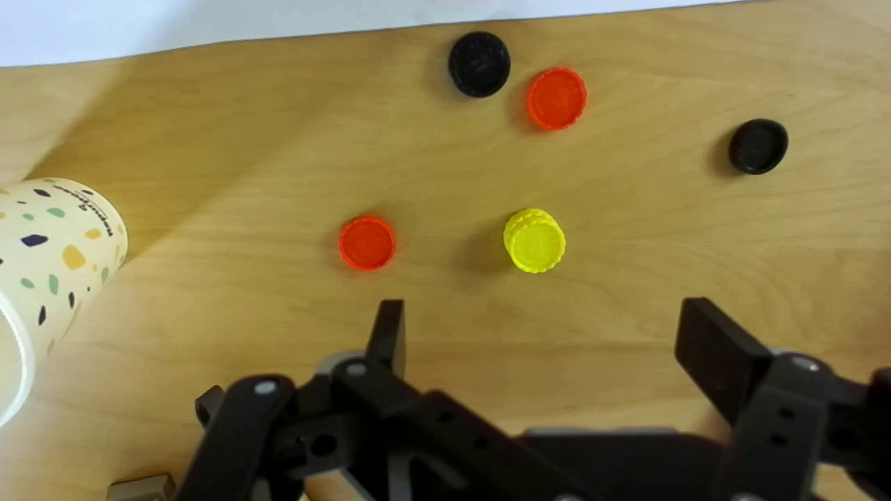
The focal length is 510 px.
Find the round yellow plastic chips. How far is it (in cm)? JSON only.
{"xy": [535, 241], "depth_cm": 29.0}
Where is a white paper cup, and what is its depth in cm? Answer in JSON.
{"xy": [66, 244], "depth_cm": 22.1}
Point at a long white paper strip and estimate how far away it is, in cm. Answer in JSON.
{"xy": [209, 20], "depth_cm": 24.5}
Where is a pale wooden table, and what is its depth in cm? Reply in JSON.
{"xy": [661, 229], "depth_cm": 31.4}
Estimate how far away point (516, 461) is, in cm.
7.9
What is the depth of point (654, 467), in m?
0.09
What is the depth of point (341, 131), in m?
0.27
